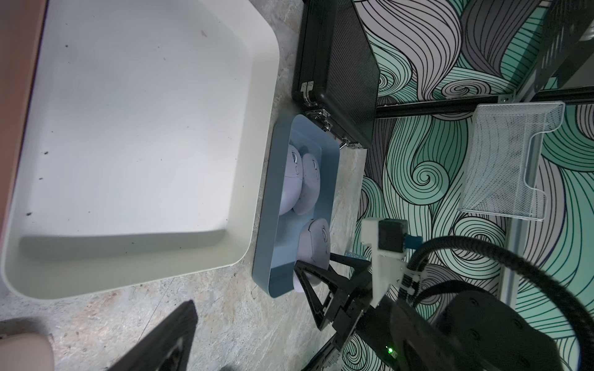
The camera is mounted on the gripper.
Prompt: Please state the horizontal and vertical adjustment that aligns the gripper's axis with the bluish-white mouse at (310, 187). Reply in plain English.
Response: In the gripper frame, pointing the fingers straight at the bluish-white mouse at (310, 187) calls for a shift of 3.2cm right and 8.0cm down.

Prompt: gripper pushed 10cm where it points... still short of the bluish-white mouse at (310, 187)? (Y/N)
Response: Y

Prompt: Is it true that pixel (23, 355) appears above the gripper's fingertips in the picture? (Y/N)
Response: N.

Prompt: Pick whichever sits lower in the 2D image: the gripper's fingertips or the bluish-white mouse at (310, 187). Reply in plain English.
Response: In the 2D image, the gripper's fingertips appear lower than the bluish-white mouse at (310, 187).

